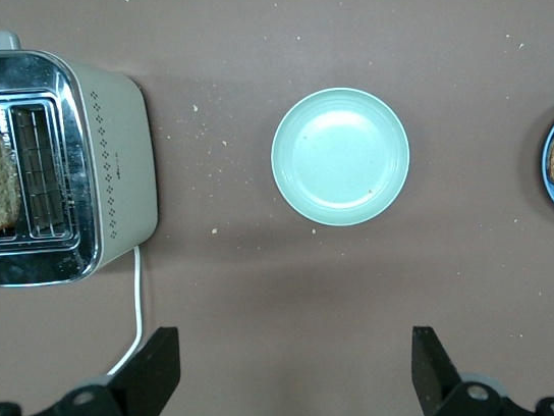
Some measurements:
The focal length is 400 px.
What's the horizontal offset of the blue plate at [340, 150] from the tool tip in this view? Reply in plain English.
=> 37mm to the right to line up with the blue plate at [340, 150].
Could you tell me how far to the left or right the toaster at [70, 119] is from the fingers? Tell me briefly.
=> 246mm to the left, more or less.
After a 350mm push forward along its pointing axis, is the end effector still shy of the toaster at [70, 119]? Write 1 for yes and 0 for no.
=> 0
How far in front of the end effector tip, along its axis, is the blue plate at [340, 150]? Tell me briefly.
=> It's 427mm.
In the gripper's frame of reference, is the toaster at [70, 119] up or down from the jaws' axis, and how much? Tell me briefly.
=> The gripper should go 108mm up.
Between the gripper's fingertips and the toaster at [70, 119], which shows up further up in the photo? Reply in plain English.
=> The toaster at [70, 119] is further up in the photo.
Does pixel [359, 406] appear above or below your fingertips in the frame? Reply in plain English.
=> Pixel [359, 406] appears below the fingertips in the frame.
